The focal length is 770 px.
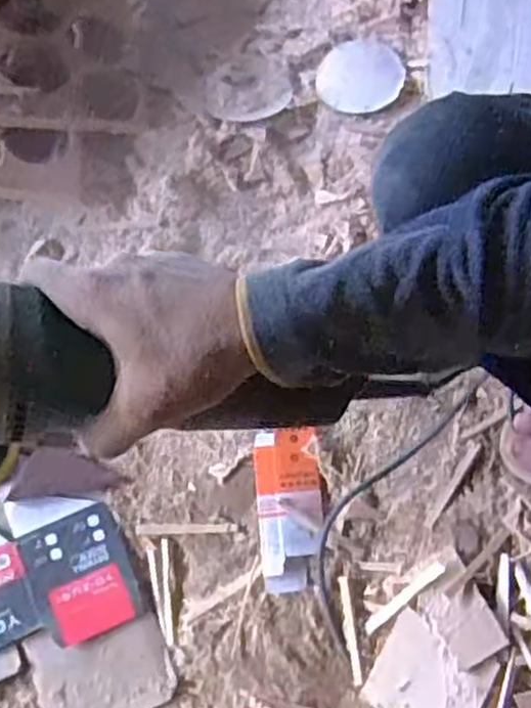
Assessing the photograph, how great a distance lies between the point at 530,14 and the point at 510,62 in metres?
0.059

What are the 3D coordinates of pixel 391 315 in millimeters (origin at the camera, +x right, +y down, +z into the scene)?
(62, -18, 365)

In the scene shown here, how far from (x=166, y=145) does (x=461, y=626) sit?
0.565 metres

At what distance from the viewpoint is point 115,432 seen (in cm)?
37.6

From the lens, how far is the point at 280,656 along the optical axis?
2.201ft

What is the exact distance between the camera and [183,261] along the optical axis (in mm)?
398

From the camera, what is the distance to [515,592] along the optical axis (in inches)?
25.98

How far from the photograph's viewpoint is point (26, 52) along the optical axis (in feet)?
2.716

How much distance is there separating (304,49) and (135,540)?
55.6 cm

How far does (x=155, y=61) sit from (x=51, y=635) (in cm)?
59.5

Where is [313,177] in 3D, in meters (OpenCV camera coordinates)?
(0.055, -0.183, 0.814)

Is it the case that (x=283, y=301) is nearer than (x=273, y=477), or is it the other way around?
(x=283, y=301)

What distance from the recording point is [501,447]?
2.286ft

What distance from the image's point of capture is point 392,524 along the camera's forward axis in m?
0.692

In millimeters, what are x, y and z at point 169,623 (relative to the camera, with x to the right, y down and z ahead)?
(-81, 241, 691)

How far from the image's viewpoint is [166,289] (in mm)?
371

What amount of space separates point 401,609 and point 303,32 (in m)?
0.632

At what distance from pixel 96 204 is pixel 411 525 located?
1.501 feet

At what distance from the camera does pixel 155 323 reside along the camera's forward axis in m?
0.363
